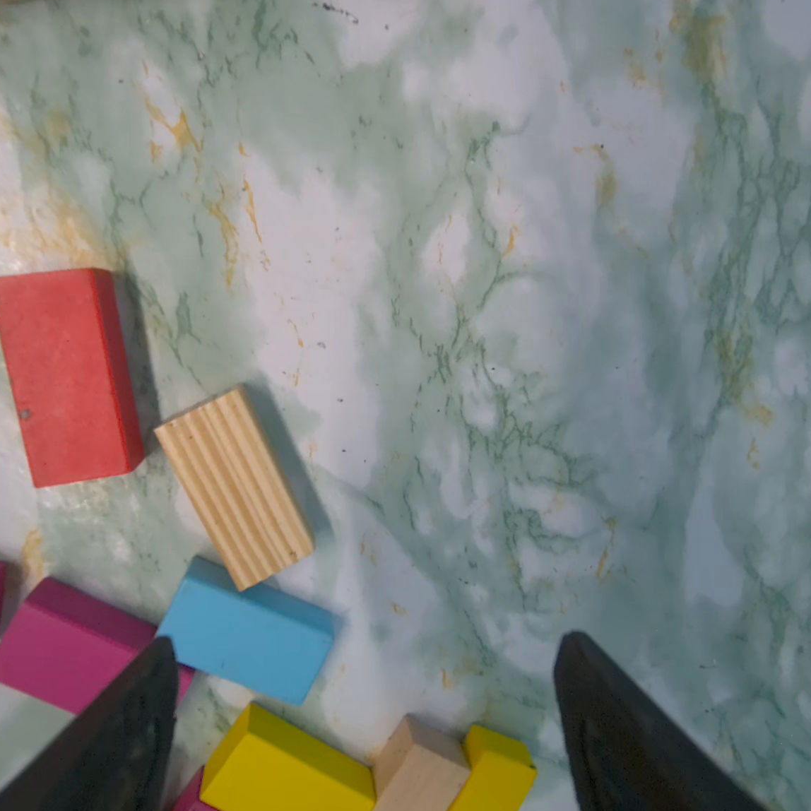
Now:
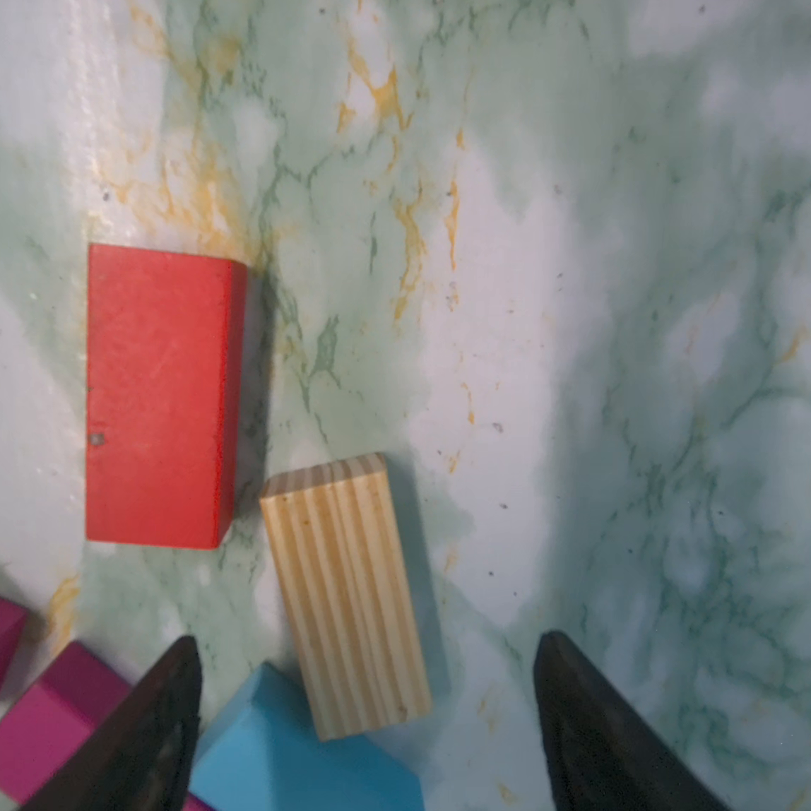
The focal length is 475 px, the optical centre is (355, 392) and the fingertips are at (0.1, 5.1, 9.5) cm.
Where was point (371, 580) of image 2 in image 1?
[248, 469]
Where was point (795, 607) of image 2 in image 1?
[563, 423]
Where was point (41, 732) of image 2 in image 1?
[38, 638]
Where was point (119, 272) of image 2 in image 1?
[13, 294]
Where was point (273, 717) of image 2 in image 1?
[205, 584]
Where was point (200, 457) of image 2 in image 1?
[104, 409]
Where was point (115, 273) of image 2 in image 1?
[11, 295]
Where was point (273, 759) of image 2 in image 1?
[210, 613]
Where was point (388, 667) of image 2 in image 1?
[275, 526]
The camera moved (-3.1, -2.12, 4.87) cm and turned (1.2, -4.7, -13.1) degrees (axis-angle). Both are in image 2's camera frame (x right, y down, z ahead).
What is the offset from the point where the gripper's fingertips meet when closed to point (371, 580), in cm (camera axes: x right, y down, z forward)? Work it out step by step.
Same point in image 1: (248, 469)
Lens distortion: small
With the camera's turn undone = (248, 469) rotated by (-1.2, 4.7, 13.1) degrees = (272, 456)
Parallax in y = 456 - 580 = -124 px
Pixels from centre = 456 - 392 = 64 px
Depth = (focal length × move down - pixels from centre × move ahead) / parallax = (475 × (-2.12) - 64 × 4.87) / (-124) = (-1007 - 311.68) / (-124) = -1318.68 / (-124) = 10.6 cm
Right of the camera ≈ 0.4 cm
Down from the camera ≈ 3.9 cm
From the fingertips = (right, down, depth) - fingertips = (0.4, 3.9, 10.6) - (0.1, 5.1, 9.5) = (0.3, -1.2, 1.1) cm
Between the fingers? maybe
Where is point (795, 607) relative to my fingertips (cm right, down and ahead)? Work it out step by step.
Same point in image 1: (563, 423)
Lens distortion: small
With the camera's turn undone = (563, 423) rotated by (-1.2, 4.7, 13.1) degrees = (597, 487)
Parallax in x = 597 - 795 = -198 px
Pixels from centre = 597 - 355 = 242 px
Depth = (focal length × move right - pixels from centre × move ahead) / parallax = (475 × (-3.1) - 242 × 4.87) / (-198) = (-1472.5 - 1178.54) / (-198) = -2651.04 / (-198) = 13.4 cm
Right of the camera ≈ 12.4 cm
Down from the camera ≈ 5.7 cm
From the fingertips = (right, down, depth) - fingertips = (12.4, 5.7, 13.4) - (0.1, 5.1, 9.5) = (12.3, 0.6, 3.9) cm
Between the fingers? no
